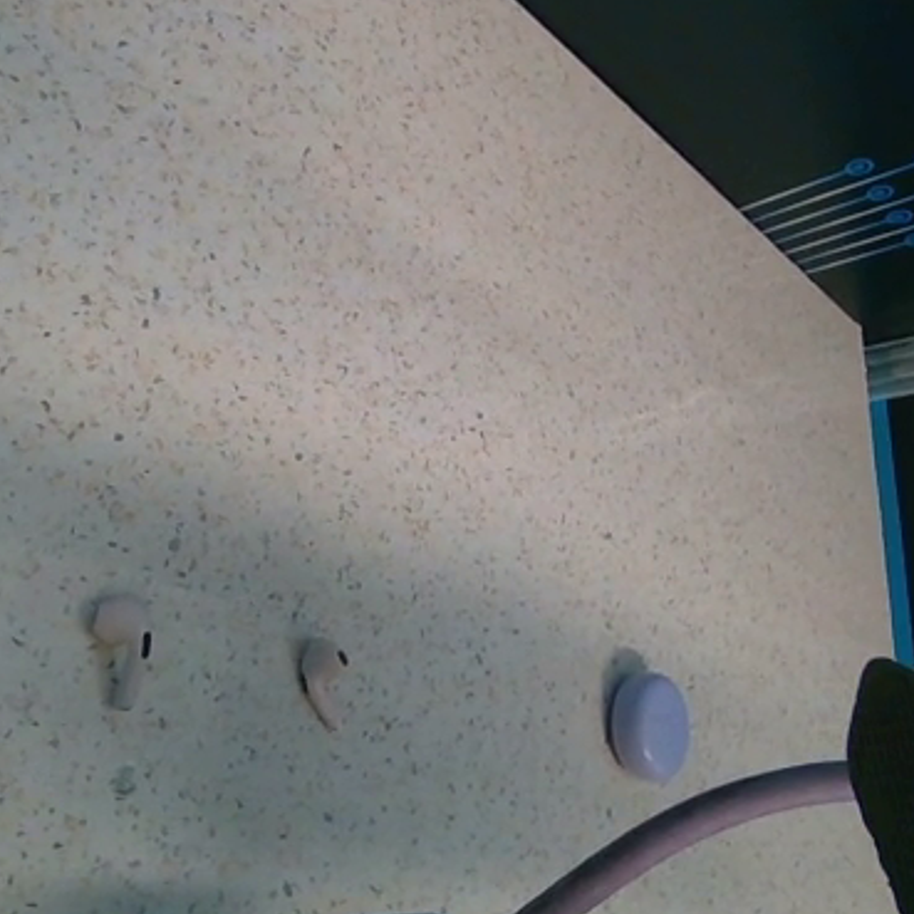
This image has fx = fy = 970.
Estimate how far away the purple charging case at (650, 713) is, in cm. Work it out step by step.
Physical span ≈ 4.8 cm
Endpoints: (650, 672), (650, 781)
Span in pixels = 781 − 672 = 109 px
Depth = focal length × physical span ÷ span in pixels = 970 × 4.8 ÷ 109 = 42.7 cm
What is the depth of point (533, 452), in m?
0.46
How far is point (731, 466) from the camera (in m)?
0.60
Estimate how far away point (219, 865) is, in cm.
29.7
